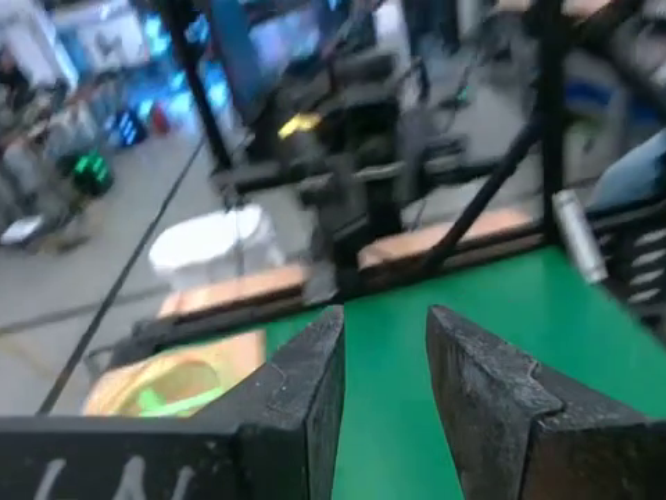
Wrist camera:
Pixel (133, 193) vs pixel (200, 372): is the first one nearer the camera?
=> No
Check which of pixel (11, 29) and pixel (261, 260) is farther from the camera.
=> pixel (11, 29)
the camera and pixel (138, 115) more than 7 metres apart?
=> No
